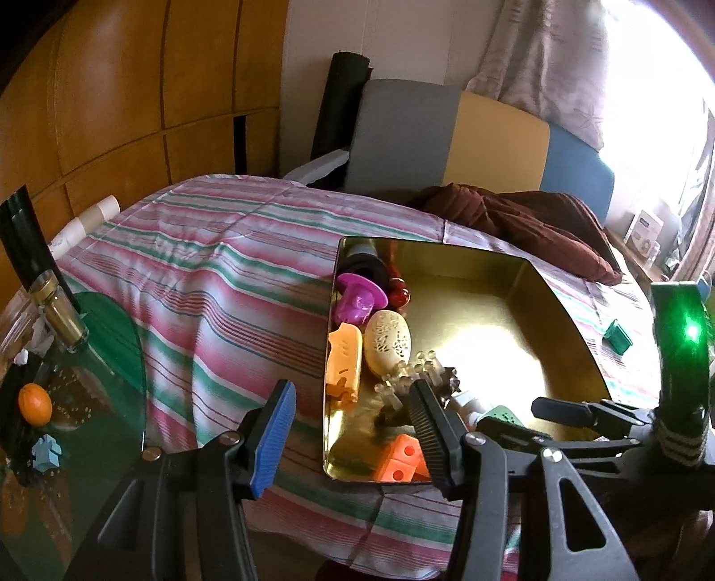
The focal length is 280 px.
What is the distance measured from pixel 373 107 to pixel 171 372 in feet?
3.600

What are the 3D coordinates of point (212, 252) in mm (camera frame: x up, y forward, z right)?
(88, 363, -206)

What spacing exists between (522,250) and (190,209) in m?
0.710

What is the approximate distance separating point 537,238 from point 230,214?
61.9cm

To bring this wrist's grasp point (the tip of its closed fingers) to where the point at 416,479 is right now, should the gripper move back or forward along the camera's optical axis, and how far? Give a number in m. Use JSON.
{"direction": "forward", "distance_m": 0.036}

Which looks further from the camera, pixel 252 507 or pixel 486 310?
pixel 486 310

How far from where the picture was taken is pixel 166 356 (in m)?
0.235

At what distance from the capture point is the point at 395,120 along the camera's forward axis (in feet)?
2.805

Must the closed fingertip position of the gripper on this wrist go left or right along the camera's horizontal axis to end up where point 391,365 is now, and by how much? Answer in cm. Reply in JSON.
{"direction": "right", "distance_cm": 3.3}

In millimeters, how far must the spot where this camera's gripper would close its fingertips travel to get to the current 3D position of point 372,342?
105

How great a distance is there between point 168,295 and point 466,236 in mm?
506

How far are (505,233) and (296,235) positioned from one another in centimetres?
42.0

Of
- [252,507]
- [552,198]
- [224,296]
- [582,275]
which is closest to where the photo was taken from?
[252,507]

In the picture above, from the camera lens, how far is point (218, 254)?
1.170 ft

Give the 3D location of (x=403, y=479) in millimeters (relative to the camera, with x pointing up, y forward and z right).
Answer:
(-115, 161, 36)

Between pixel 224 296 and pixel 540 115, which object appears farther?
pixel 540 115

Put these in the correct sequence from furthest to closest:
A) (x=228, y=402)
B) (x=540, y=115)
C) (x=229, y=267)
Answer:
(x=540, y=115) > (x=229, y=267) > (x=228, y=402)

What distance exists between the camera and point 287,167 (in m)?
1.369

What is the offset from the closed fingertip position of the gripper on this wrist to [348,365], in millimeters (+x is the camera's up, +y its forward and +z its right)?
(-8, 85, -2)

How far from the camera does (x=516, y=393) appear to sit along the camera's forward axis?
24.3cm

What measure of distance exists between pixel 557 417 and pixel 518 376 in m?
0.099

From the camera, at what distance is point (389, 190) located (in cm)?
100.1

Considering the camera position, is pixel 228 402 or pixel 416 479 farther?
pixel 228 402

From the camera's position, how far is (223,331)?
270 mm

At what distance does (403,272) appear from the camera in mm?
366

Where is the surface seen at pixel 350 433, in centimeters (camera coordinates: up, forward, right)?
(-9.8, 20.7, -0.1)

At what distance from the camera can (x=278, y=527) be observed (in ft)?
0.491
